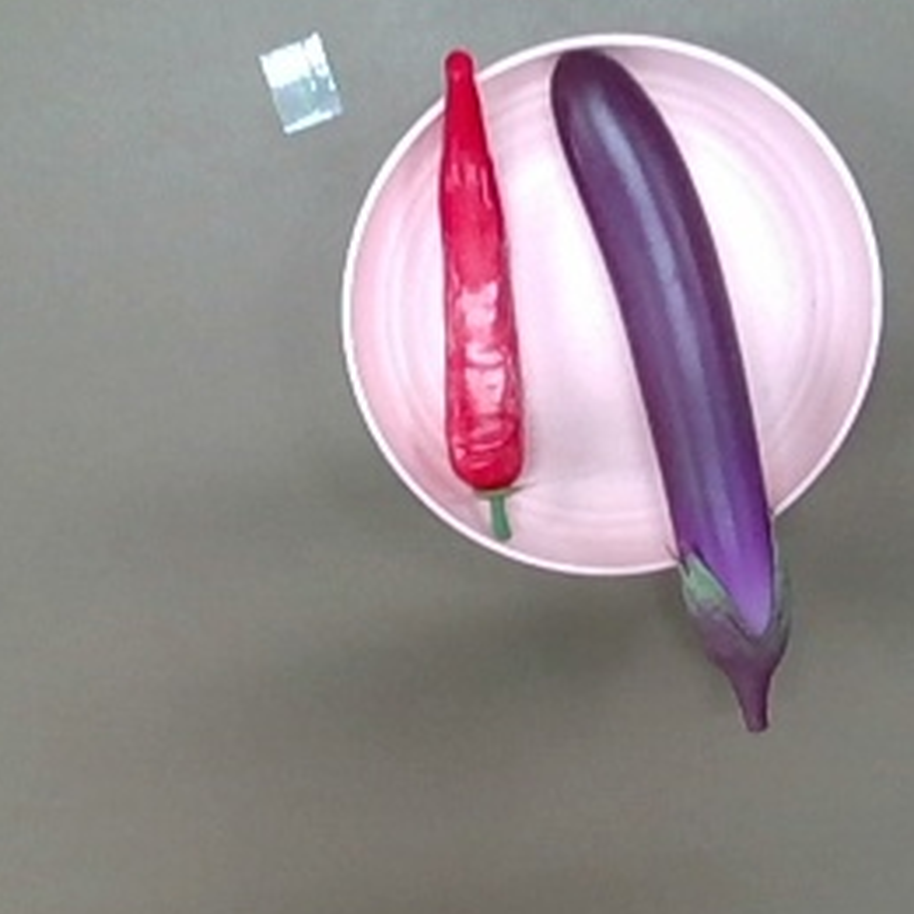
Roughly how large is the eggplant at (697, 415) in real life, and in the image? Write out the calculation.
Physical size: about 23.5 cm
Opposite edges: (600, 55), (769, 680)
Size in pixels = sqrt((769 - 600)^2 + (680 - 55)^2) = 647 px
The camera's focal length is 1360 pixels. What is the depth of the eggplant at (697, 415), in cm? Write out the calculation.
Depth = focal length * physical size / size in pixels = 1360 * 23.5 / 647 = 49.4 cm
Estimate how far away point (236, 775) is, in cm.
58.5
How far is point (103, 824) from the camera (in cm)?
59.6
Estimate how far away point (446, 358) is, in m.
0.52
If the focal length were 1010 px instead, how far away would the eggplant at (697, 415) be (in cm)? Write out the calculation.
Depth = focal length * physical size / size in pixels = 1010 * 23.5 / 647 = 36.7 cm
